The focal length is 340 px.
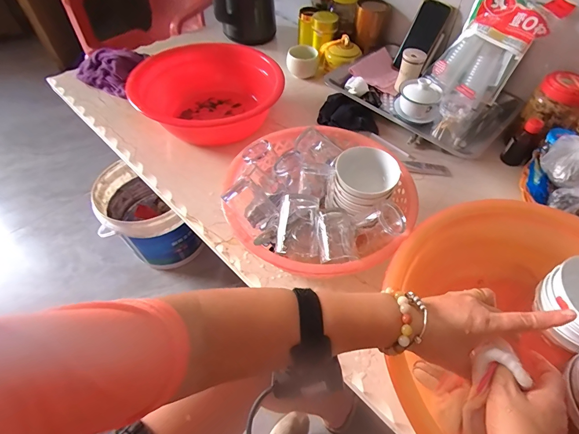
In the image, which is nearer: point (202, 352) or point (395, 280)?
point (202, 352)

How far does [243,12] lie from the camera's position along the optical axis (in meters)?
0.894

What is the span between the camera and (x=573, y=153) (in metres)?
0.513

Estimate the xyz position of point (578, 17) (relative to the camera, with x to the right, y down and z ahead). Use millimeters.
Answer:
(540, -372, 591)

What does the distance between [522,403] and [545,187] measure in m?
0.399

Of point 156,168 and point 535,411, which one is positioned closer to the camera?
point 535,411

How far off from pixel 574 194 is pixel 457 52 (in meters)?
0.383

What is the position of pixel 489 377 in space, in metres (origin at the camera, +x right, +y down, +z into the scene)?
(0.193, 0.155, 0.311)

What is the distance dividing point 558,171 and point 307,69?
59.6cm

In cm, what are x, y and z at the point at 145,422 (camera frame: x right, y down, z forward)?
(-17.8, 25.8, 43.6)

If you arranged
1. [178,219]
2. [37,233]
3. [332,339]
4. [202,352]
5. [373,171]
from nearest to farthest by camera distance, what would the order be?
[202,352] < [332,339] < [373,171] < [178,219] < [37,233]

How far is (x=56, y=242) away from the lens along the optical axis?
3.669 ft

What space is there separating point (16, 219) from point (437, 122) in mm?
1267

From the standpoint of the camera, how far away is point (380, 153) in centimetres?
50.1

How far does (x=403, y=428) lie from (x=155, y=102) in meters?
0.718

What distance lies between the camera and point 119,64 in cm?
76.9

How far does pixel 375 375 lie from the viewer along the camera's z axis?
44.8 cm

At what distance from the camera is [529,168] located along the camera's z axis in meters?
0.565

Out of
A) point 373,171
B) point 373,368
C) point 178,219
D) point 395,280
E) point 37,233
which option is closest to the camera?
point 395,280

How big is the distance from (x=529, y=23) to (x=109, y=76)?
33.36 inches

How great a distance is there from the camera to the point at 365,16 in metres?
0.832

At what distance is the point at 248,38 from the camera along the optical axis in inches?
37.62

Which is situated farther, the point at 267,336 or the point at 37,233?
the point at 37,233
